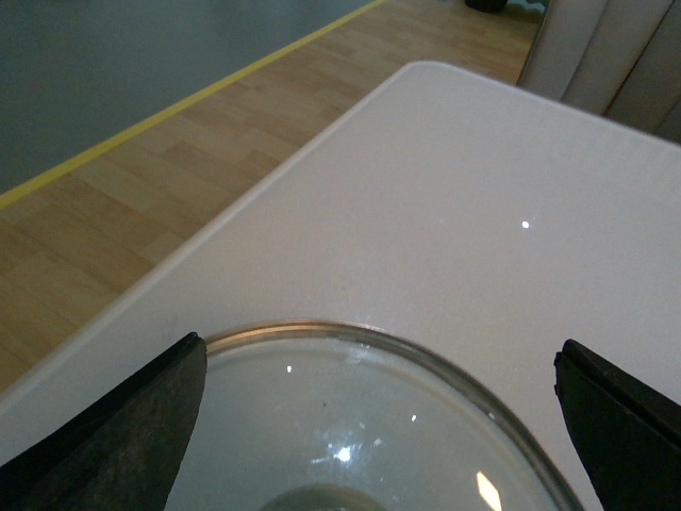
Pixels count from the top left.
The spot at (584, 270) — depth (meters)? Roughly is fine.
0.31 m.

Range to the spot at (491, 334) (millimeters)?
258 mm.

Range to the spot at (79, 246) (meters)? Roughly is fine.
1.24 m.

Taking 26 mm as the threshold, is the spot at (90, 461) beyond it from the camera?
Yes.

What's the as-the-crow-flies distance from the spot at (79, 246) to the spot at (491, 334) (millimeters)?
1308 mm.

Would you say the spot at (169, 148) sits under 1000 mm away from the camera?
No.

